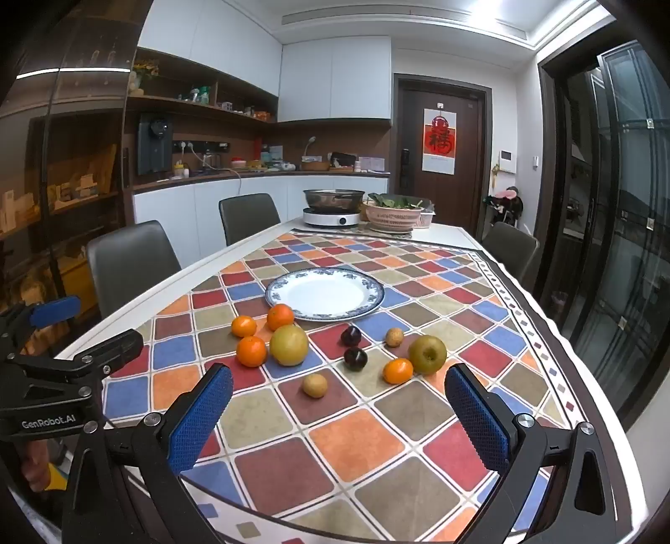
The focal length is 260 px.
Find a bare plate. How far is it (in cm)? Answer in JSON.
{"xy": [324, 294], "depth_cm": 48.2}
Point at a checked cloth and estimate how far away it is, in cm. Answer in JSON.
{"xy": [360, 444], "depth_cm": 20.9}
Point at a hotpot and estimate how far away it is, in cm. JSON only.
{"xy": [333, 200], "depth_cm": 96.4}
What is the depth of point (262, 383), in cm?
27.6
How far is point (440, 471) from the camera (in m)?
0.17
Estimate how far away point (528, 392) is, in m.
0.25
